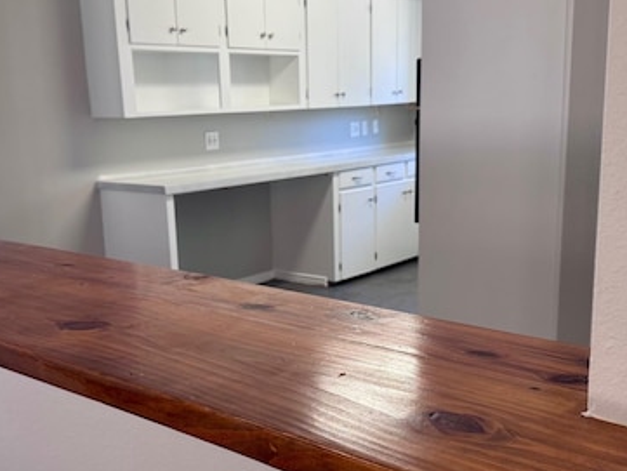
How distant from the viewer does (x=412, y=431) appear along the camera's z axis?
68 cm

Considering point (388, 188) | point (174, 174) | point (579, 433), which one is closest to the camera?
point (579, 433)

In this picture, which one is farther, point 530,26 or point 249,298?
point 530,26

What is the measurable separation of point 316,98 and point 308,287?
1.29 m

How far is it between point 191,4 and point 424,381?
388 centimetres

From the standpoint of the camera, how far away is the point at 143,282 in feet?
4.31

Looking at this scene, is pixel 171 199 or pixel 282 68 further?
pixel 282 68

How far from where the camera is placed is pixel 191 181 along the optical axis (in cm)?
422

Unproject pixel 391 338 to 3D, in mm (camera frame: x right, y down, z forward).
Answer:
(100, 131, 976)

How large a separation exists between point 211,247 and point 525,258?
2.80m

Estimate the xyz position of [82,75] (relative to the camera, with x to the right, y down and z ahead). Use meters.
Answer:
(-1.25, -0.86, 4.18)

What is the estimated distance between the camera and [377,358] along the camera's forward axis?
89 centimetres

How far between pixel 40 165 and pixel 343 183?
200 cm

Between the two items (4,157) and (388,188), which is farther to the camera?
(388,188)

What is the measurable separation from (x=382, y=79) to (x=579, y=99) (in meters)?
3.59

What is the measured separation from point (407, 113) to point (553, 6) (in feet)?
14.2

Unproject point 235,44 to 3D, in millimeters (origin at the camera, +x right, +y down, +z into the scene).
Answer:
(-465, -1129, 4616)

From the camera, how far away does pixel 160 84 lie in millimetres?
4589

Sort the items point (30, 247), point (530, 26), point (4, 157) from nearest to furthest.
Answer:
point (30, 247) < point (530, 26) < point (4, 157)

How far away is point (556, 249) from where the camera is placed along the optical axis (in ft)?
8.20

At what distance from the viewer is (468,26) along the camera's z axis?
261 cm

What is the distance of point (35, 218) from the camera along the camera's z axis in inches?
158

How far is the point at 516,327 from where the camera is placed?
2.66m
